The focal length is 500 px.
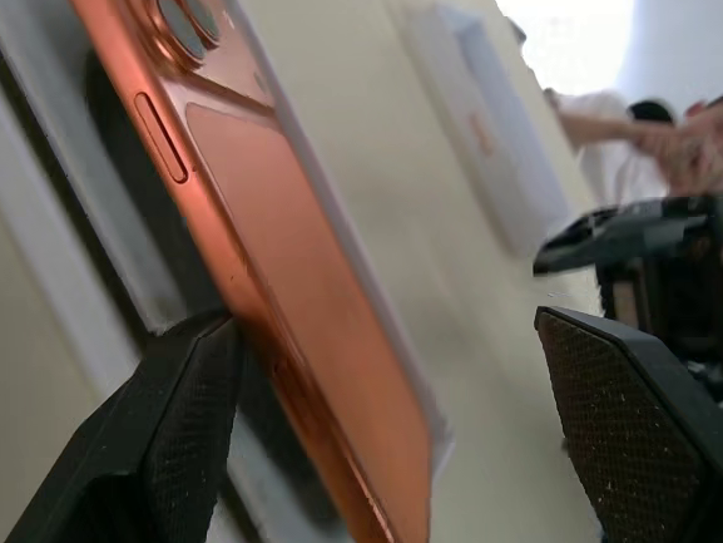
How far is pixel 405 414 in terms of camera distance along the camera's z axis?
0.461ft

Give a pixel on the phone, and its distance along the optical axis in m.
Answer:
(286, 302), 0.098 m

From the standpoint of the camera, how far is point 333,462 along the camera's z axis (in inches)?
3.74

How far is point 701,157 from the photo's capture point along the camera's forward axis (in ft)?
3.271

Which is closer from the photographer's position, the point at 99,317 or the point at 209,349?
the point at 209,349

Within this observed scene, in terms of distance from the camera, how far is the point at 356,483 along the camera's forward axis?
0.311 ft

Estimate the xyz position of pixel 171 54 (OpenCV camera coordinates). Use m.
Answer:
(-0.039, -0.044, 0.100)

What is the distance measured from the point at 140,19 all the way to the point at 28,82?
0.036 meters

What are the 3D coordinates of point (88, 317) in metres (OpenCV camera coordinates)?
(-0.058, 0.010, 0.103)

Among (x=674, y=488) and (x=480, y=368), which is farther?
(x=480, y=368)

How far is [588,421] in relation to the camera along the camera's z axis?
3.30 inches

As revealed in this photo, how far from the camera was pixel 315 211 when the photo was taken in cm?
14.5

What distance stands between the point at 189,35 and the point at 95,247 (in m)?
0.051

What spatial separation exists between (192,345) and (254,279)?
0.018m

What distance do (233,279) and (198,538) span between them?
0.043m

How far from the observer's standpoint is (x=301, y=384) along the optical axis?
0.309ft

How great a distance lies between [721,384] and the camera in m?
0.169

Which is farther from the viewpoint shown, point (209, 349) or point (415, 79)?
point (415, 79)
